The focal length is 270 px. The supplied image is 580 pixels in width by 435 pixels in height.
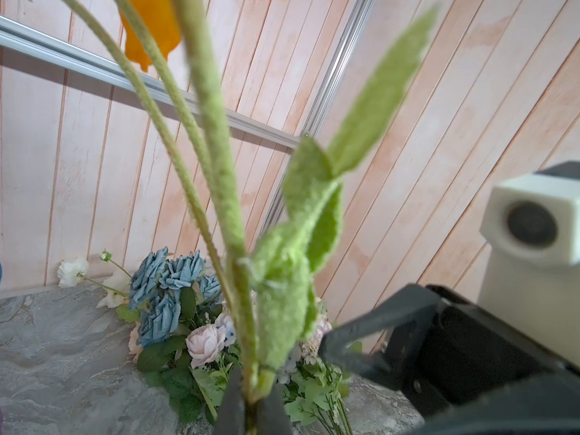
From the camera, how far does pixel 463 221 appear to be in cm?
69.7

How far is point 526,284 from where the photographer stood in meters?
0.15

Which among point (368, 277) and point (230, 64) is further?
point (368, 277)

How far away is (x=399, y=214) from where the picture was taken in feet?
2.51

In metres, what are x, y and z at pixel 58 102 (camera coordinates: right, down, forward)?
(-0.359, -0.168, 0.377)

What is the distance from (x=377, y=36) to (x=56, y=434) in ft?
3.25

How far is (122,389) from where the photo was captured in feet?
1.18

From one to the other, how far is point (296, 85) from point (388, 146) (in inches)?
11.48

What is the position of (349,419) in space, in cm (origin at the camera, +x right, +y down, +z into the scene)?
(10.7, 34.9, 51.5)

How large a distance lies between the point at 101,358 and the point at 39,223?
24.7 centimetres

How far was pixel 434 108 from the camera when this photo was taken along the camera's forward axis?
722 mm

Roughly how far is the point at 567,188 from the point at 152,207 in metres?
0.62

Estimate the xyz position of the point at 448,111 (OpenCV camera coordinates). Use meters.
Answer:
(0.363, -0.230, 0.708)

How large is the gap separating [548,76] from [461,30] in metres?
0.19

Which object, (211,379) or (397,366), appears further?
(211,379)

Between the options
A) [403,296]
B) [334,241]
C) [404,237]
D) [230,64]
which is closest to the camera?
[334,241]

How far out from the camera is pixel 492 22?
0.67 metres

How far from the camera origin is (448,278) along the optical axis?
712mm

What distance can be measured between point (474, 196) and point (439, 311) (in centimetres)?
60.9

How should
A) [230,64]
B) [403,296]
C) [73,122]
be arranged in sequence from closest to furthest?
[403,296] → [73,122] → [230,64]

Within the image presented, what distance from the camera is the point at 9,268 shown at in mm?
402

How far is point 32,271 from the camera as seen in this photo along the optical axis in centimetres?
43.2

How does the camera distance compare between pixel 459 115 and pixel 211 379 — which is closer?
pixel 211 379
